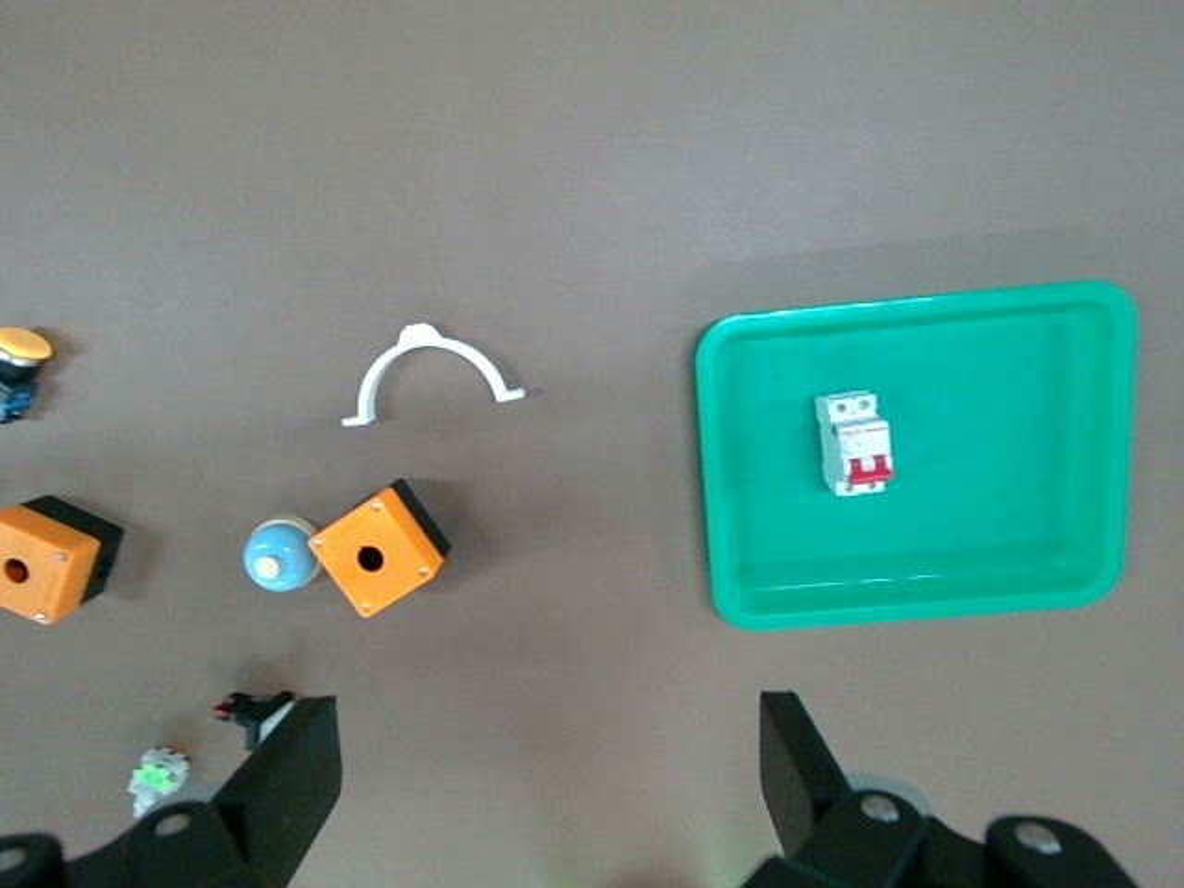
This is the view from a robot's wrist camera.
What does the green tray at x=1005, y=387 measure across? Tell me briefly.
The real width of the green tray at x=1005, y=387 is roughly 332 millimetres.
